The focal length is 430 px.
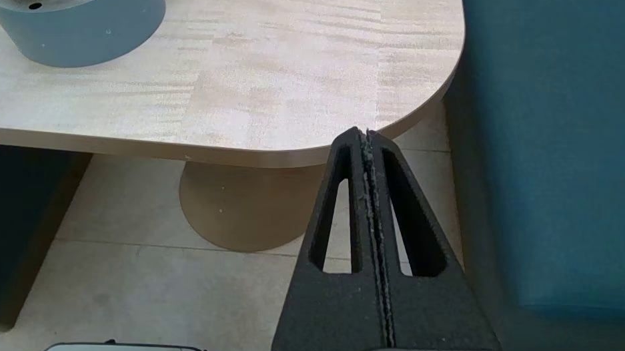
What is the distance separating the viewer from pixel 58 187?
994mm

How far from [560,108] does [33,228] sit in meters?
1.025

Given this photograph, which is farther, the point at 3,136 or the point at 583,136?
the point at 583,136

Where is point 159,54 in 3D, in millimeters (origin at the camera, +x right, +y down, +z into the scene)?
(-114, -90, 322)

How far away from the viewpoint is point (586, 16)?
73.5 cm

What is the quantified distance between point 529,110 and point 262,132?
0.513 metres

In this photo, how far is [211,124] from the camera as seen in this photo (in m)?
0.282

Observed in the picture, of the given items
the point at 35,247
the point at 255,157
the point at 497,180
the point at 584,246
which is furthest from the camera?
the point at 35,247

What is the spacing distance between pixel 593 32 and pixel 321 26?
624 mm

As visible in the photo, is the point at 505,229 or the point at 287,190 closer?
the point at 505,229

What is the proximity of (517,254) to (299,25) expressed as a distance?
41.1 cm

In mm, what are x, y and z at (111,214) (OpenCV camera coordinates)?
(-486, 94, 1062)

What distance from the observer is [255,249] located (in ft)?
3.255

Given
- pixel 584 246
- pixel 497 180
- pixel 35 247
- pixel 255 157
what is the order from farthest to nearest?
pixel 35 247, pixel 497 180, pixel 584 246, pixel 255 157

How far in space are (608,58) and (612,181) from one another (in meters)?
0.241

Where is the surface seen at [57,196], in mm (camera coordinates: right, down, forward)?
(-579, 48, 995)

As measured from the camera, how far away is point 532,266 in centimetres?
52.7

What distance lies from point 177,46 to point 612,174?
1.877 ft

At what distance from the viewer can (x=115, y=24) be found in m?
0.314

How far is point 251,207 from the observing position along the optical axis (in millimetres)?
1047

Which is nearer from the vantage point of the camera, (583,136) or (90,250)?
(583,136)

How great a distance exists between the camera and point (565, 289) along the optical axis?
504 mm

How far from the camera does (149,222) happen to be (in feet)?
3.427
